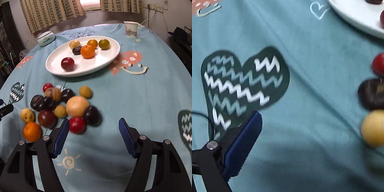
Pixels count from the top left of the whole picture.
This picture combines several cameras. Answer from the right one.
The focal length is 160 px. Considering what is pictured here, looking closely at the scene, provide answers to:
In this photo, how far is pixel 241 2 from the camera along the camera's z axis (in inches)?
12.36

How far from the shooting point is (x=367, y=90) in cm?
16.4

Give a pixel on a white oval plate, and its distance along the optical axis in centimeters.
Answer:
[357,12], 24.8 centimeters

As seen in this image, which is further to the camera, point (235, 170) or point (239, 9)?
point (239, 9)

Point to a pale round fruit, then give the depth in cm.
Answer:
(372, 127), 13.5 cm

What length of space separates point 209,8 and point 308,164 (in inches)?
15.54

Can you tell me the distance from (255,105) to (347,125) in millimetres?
110

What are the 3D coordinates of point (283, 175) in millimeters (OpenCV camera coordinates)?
(-8, 83, 157)

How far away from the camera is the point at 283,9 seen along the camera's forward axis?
0.932 ft

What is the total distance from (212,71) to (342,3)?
26.2cm

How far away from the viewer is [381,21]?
0.692 feet

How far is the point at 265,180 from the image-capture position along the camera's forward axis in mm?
157

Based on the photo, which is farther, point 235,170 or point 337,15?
point 337,15

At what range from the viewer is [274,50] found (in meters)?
0.232

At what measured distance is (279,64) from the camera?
22.1cm

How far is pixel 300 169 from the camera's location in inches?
6.18

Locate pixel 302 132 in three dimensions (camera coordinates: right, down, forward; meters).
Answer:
(0.015, 0.040, 0.175)

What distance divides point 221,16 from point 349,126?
1.073 feet

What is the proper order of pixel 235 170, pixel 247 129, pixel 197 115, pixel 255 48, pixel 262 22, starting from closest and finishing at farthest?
pixel 235 170 → pixel 247 129 → pixel 197 115 → pixel 255 48 → pixel 262 22
